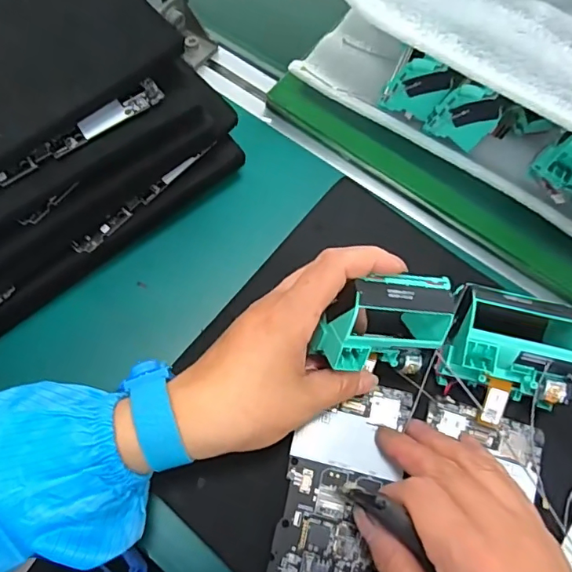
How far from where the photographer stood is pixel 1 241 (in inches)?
11.27

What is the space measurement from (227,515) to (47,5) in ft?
1.07

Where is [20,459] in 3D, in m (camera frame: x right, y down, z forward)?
(-0.131, 0.086, 0.230)

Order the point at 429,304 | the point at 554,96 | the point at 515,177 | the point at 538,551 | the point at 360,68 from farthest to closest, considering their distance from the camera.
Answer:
the point at 360,68
the point at 515,177
the point at 554,96
the point at 429,304
the point at 538,551

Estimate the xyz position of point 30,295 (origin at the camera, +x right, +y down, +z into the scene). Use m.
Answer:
(-0.179, 0.007, 0.329)

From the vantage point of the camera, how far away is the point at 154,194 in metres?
0.35

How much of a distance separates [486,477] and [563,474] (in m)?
0.08

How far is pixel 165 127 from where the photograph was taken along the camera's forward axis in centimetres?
30.9

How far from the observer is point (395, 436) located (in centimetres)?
29.3

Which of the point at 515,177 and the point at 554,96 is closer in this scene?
the point at 554,96

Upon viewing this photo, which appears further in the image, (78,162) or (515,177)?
(515,177)

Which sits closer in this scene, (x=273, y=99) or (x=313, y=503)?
(x=313, y=503)

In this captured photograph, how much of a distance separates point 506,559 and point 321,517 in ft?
0.34

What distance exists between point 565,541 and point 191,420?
0.22 m

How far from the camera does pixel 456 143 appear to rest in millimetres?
383

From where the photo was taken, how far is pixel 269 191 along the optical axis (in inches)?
15.89

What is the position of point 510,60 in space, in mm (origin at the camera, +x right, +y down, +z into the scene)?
(133, -136, 329)

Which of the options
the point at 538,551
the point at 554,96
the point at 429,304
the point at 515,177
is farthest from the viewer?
the point at 515,177

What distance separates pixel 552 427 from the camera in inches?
12.50

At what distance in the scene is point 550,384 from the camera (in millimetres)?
304

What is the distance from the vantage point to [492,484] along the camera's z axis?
0.26m

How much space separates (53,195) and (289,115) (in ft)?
0.65

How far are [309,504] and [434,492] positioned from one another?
81 mm
